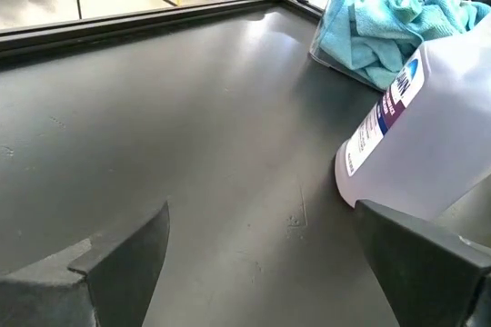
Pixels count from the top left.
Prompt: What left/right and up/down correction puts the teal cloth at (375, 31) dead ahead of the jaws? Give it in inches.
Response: right: 7.2, up: 3.7

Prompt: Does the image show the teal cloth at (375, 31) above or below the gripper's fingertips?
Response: above

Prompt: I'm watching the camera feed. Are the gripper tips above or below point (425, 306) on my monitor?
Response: above

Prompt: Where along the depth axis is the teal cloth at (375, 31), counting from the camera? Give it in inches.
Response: 16.0

